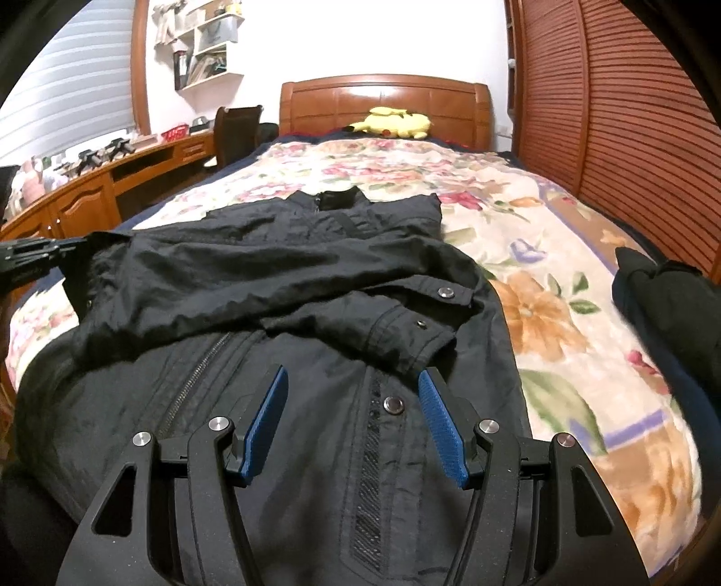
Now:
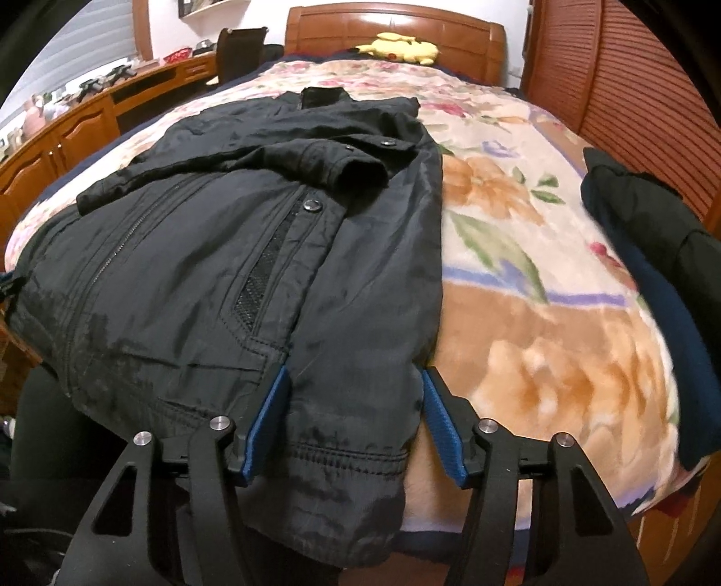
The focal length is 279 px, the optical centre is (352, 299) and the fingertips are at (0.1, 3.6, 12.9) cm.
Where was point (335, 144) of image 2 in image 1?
[405, 318]
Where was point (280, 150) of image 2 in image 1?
[337, 324]
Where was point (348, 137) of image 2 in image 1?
[400, 286]
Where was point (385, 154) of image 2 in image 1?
[446, 308]
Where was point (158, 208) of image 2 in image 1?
[195, 392]
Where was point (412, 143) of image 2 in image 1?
[469, 289]
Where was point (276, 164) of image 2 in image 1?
[332, 338]
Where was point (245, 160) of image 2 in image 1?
[288, 323]
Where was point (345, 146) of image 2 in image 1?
[416, 320]
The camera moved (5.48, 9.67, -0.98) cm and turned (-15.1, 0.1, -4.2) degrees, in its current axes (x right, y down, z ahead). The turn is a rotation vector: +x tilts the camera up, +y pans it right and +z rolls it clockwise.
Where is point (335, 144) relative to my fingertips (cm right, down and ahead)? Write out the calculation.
In image 1: (405, 318)
Lens distortion: too large to triangulate
Depth ~ 21.4 cm
Right of the camera ~ -1.5 cm
Down from the camera ~ -13.4 cm
From the fingertips = (right, down, depth) - fingertips = (-1.5, -13.4, 21.4) - (0.1, 3.6, 12.9) = (-1.6, -17.0, 8.5) cm
Would closing now pinch that exact spot? no
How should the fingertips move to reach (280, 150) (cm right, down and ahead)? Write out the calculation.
In image 1: (337, 324)
Lens distortion: too large to triangulate
Depth ~ 22.1 cm
Right of the camera ~ -6.6 cm
Down from the camera ~ -13.5 cm
From the fingertips = (right, down, depth) - fingertips = (-6.6, -13.5, 22.1) - (0.1, 3.6, 12.9) = (-6.7, -17.1, 9.2) cm
Would closing now pinch that exact spot? no
